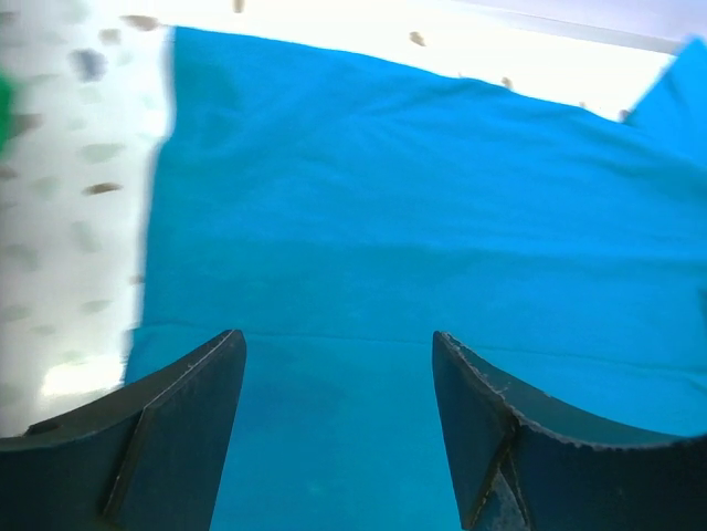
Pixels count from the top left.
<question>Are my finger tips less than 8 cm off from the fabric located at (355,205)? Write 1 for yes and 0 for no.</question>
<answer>0</answer>
